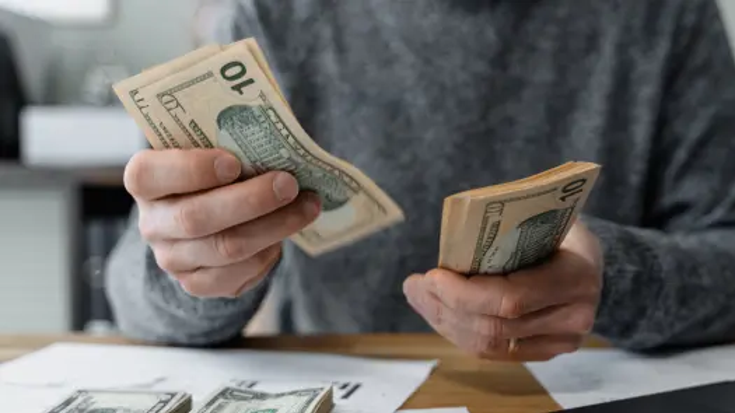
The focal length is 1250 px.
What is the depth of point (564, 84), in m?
1.685
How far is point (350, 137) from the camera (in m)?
1.668
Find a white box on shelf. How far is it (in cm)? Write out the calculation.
Position in the image: (79, 136)
Opposite edges: (21, 136), (144, 137)
Span in pixels = sqrt((144 - 21)^2 + (137 - 136)^2) = 123 px
Actual span ≈ 27.0 cm
Distance from the camera = focal length * actual span / span in pixels = 1250 * 27.0 / 123 = 274.4 cm
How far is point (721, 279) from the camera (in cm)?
143.5
